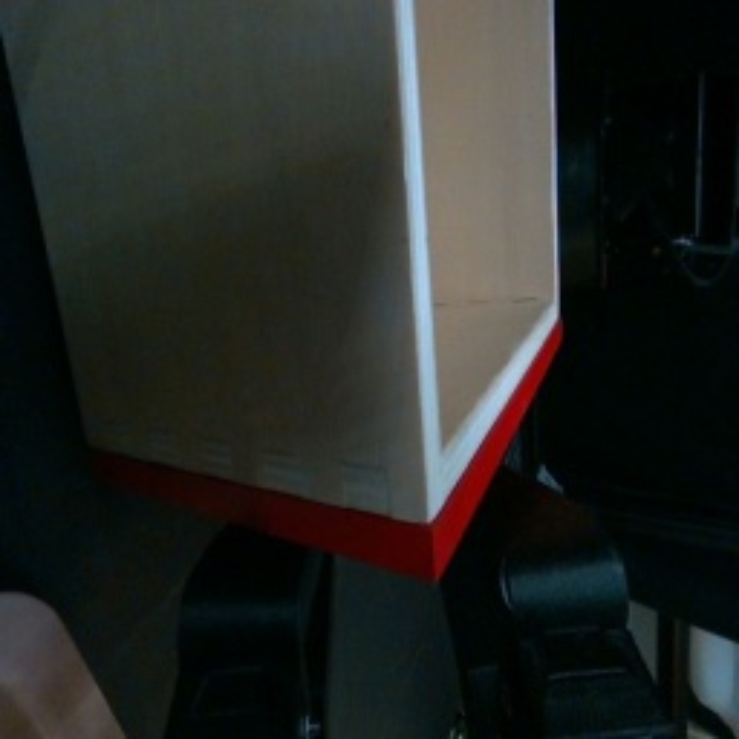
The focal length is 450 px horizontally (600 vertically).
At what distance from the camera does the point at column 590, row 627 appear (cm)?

7.1 cm

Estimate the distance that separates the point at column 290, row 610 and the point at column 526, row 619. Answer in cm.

3.7 cm

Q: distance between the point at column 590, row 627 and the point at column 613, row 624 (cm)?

0.4 cm

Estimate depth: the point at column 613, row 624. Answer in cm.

7.1 cm

